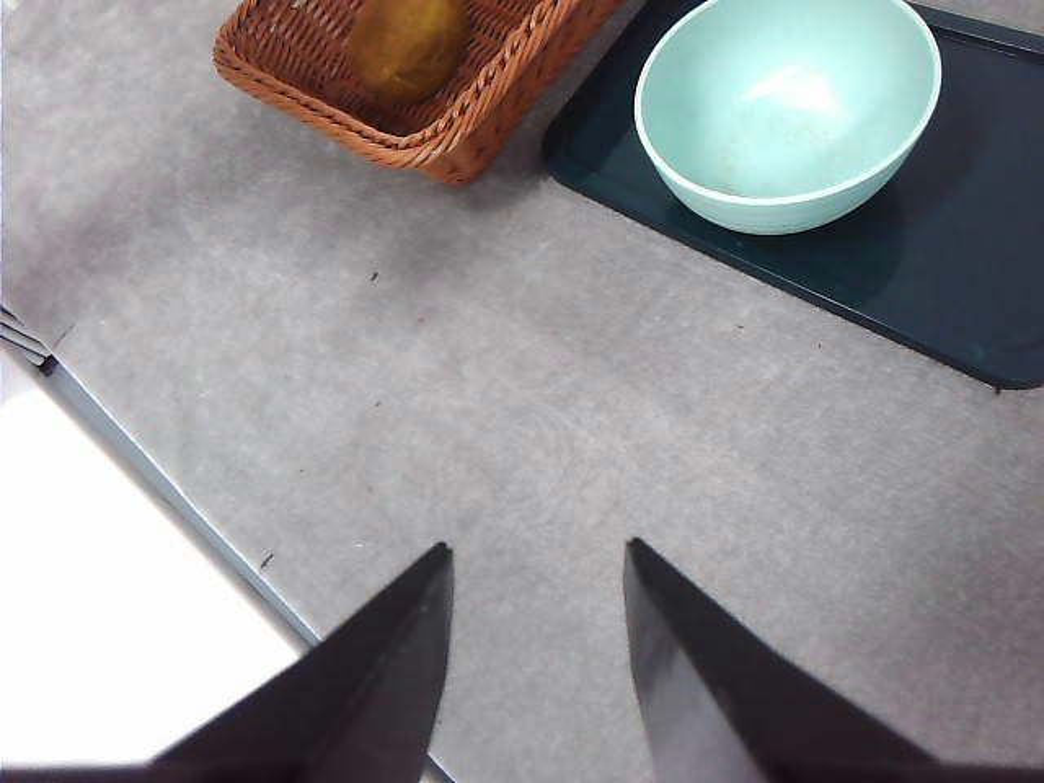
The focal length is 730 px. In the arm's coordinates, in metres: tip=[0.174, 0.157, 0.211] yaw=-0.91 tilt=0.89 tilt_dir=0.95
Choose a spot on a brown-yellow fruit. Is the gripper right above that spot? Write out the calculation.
Brown-yellow fruit: at (408, 41)
Where the gripper would land: (693, 677)
Gap right in the image ≈ -0.114 m
Gap up in the image ≈ 0.316 m
Image right, in the arm's axes = (cos(yaw), sin(yaw)) = (cos(-0.91), sin(-0.91)) = (0.614, -0.790)
Image up, in the arm's axes = (-sin(yaw), cos(yaw)) = (0.790, 0.614)
Move = gap right * image right + gap up * image up = -0.114 * (0.614, -0.790) + 0.316 * (0.790, 0.614) = (0.180, 0.284) m
Target = tip + move = (0.174, 0.157) + (0.180, 0.284) = (0.354, 0.441) m
Distance to move = sqrt(0.180^2 + 0.284^2) = 0.336 m
Lined up (within 0.02 m)? 0.336 >= 0.02, so no
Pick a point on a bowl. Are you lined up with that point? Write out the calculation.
Bowl: at (788, 106)
Where the gripper would land: (693, 677)
Gap right in the image ≈ 0.072 m
Gap up in the image ≈ 0.258 m
Image right, in the arm's axes = (cos(yaw), sin(yaw)) = (cos(-0.91), sin(-0.91)) = (0.614, -0.790)
Image up, in the arm's axes = (-sin(yaw), cos(yaw)) = (0.790, 0.614)
Move = gap right * image right + gap up * image up = 0.072 * (0.614, -0.790) + 0.258 * (0.790, 0.614) = (0.248, 0.102) m
Target = tip + move = (0.174, 0.157) + (0.248, 0.102) = (0.422, 0.259) m
Distance to move = sqrt(0.248^2 + 0.102^2) = 0.268 m
Lined up (within 0.02 m)? 0.268 >= 0.02, so no
